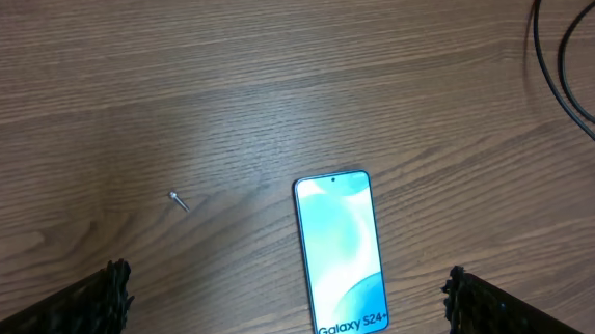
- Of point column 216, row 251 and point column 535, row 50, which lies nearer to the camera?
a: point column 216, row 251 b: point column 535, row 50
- a: point column 216, row 251
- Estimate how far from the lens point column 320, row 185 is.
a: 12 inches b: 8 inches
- a: 12 inches
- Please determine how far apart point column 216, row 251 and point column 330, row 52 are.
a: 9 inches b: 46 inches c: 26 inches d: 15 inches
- a: 9 inches
